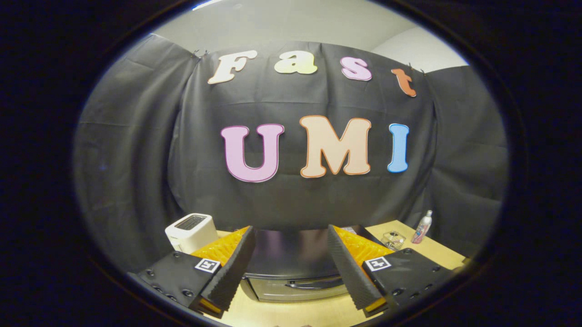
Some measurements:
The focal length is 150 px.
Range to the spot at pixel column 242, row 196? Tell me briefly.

About 25.9 inches.

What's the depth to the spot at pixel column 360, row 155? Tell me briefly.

Somewhere near 25.7 inches.

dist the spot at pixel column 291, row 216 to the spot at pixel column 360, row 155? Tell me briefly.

About 18.3 inches.

